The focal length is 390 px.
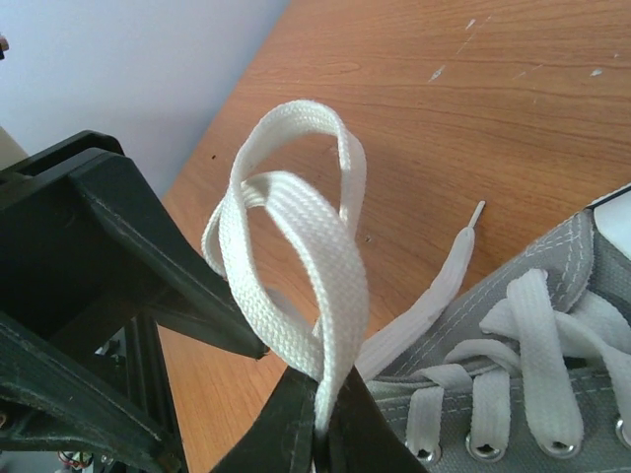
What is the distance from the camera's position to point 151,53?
582 millimetres

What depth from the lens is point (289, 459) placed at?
0.05m

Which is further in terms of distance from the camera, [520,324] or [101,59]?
[101,59]

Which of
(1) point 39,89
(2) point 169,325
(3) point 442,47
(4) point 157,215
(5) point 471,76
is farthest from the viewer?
(1) point 39,89

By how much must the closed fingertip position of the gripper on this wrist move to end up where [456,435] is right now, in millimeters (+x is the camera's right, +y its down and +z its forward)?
(37, 19, 7)

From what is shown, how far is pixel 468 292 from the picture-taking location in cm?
13.2

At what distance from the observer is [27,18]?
50.7cm

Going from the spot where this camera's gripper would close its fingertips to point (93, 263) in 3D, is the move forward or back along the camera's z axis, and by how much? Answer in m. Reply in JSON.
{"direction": "forward", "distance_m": 0.039}

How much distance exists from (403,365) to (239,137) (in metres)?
0.42

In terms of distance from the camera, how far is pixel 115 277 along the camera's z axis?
143mm

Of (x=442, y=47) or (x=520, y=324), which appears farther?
(x=442, y=47)

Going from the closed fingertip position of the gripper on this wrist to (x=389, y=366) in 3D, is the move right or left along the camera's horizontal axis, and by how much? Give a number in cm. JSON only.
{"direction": "right", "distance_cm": 2.4}

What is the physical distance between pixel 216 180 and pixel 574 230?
16.59 inches

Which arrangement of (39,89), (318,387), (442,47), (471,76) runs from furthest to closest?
(39,89)
(442,47)
(471,76)
(318,387)

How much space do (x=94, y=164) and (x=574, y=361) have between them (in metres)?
0.15

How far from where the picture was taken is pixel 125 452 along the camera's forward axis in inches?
3.44

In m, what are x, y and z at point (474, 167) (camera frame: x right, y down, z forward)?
(0.083, -0.036, 0.202)

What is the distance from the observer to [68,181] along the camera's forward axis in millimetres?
121

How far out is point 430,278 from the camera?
192mm

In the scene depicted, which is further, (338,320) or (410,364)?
(410,364)

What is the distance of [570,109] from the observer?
17.7cm

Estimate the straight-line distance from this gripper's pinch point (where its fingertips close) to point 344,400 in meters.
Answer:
0.03

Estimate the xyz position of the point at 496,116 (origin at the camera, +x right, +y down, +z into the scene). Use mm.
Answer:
(97, -64, 206)

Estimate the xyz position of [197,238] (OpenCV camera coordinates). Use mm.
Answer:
(-134, 4, 436)

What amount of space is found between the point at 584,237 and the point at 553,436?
0.176ft

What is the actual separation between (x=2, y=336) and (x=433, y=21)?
1.039ft

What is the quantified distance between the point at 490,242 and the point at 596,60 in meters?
0.10
